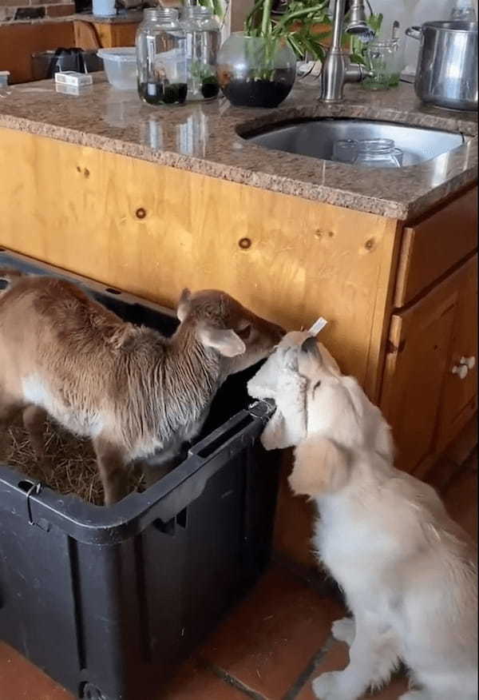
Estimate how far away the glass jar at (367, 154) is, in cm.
169.6
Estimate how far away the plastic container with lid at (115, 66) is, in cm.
181.9
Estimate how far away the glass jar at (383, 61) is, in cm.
191.6
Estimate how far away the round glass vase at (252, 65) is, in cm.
160.2
